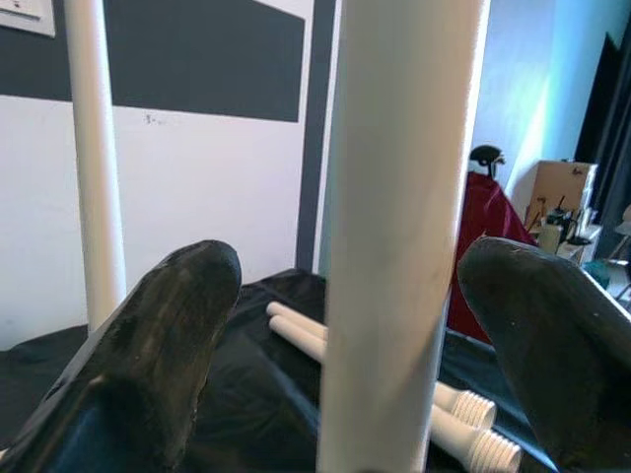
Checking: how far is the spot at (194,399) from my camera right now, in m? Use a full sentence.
From the viewpoint of this photo, the spot at (194,399) is 0.072 m away.
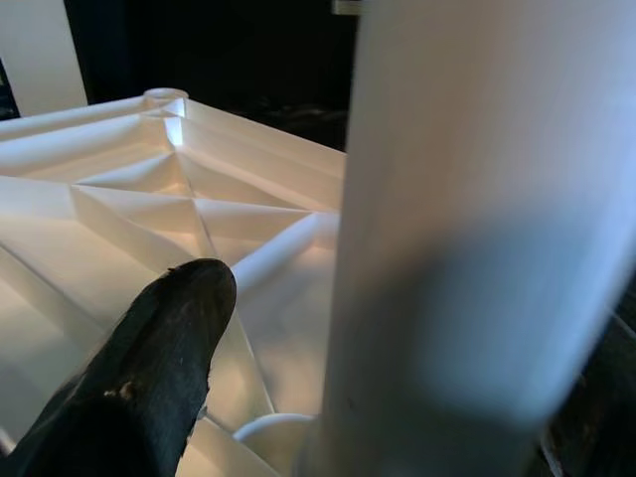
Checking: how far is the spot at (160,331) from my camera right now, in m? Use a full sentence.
From the viewpoint of this photo, the spot at (160,331) is 0.068 m away.
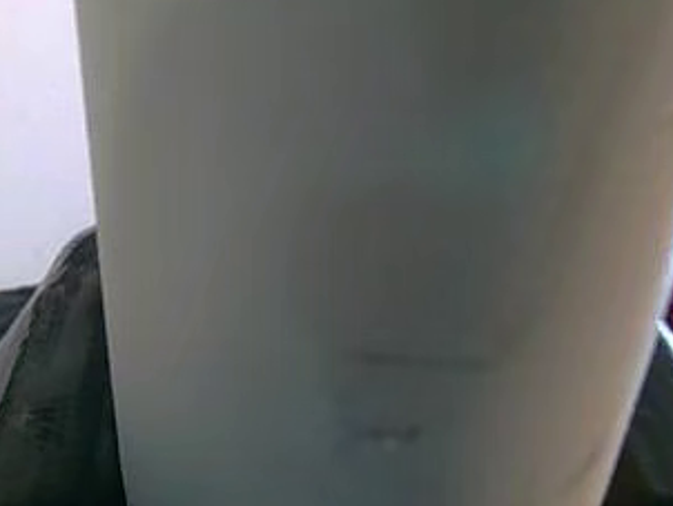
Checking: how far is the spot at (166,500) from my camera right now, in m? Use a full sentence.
From the viewpoint of this photo, the spot at (166,500) is 0.060 m away.
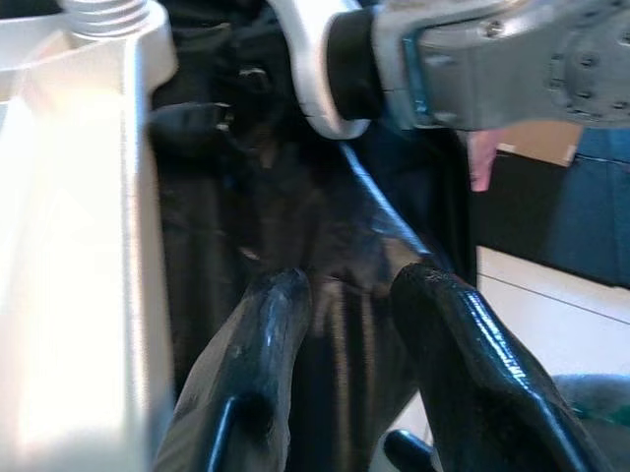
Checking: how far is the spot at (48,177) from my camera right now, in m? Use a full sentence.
From the viewpoint of this photo, the spot at (48,177) is 0.162 m away.
